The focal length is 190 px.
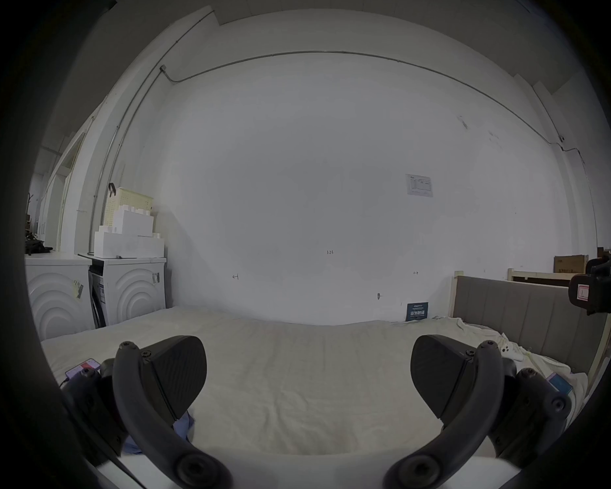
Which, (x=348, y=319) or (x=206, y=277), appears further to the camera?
(x=206, y=277)

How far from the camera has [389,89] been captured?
1.238 m

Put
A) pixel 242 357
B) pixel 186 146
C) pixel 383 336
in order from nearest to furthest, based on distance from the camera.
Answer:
pixel 242 357 < pixel 383 336 < pixel 186 146

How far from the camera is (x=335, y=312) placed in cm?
116.5

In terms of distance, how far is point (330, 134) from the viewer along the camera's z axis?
1241mm

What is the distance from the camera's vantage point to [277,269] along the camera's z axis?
47.88 inches

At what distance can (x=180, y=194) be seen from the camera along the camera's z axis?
1.323 m

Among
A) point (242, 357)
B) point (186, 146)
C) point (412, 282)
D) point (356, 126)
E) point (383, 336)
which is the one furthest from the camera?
point (186, 146)

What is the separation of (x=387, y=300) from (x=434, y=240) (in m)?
0.563

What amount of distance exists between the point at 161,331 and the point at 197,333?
0.197 m

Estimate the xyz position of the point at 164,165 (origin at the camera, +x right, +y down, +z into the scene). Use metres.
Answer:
(-1.366, -0.769, 1.360)

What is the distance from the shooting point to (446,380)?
0.158 ft

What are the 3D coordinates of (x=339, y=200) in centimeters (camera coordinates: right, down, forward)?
(22.6, -29.3, 121.2)

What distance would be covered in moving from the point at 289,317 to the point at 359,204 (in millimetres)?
889

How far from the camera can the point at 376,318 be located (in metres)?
1.141

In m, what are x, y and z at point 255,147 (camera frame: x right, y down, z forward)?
(-0.386, -0.744, 1.277)

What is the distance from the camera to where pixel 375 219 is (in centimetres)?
118.8

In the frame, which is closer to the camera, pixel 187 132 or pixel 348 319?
pixel 348 319

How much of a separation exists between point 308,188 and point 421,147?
100.3 cm

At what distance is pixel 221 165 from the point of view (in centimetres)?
129.6

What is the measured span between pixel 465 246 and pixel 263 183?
163.1 cm

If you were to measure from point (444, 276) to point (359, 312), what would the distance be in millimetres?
711

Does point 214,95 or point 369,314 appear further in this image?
point 214,95
